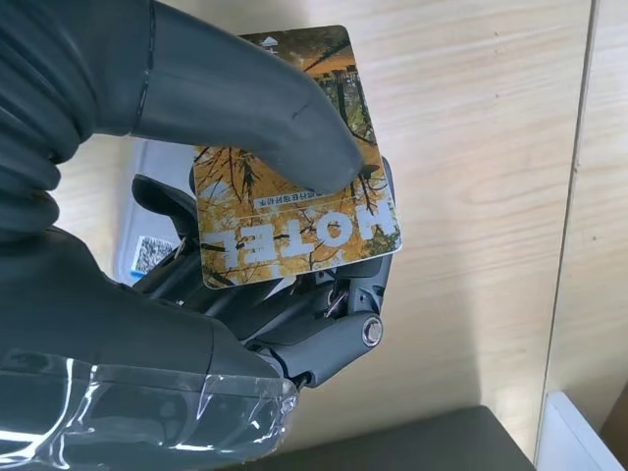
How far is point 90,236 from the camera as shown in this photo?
255 mm

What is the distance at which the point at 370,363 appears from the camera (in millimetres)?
327

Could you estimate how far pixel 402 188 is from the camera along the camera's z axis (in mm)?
254

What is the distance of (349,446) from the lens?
0.357 metres

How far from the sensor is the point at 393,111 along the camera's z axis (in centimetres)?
23.0

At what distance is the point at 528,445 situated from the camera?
413 mm

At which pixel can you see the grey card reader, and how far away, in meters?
[150, 226], 0.253 meters
